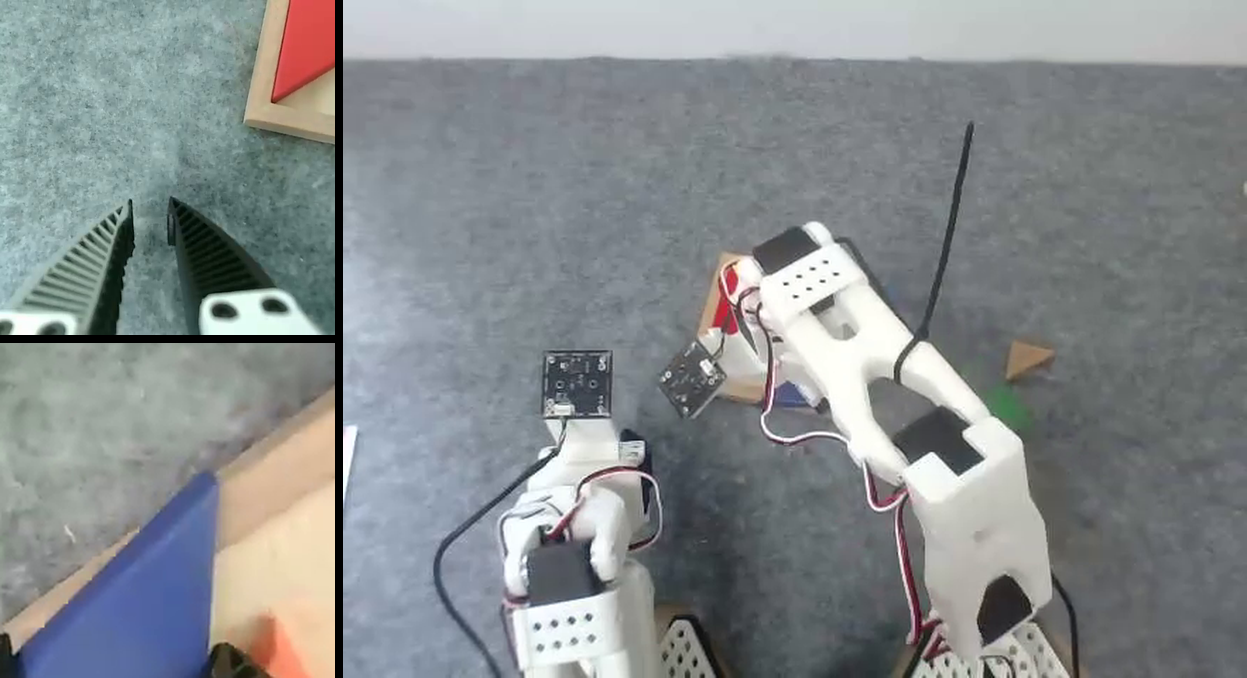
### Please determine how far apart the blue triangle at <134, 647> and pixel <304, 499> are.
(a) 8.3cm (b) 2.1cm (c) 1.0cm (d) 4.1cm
d

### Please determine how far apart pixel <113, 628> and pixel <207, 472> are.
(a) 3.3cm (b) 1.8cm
a

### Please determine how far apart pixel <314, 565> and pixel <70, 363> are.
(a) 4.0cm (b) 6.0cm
b

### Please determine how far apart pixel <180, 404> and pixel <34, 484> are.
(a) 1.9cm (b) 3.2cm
b

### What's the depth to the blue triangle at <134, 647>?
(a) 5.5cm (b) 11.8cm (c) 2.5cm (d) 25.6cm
b

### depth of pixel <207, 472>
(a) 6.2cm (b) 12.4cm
b

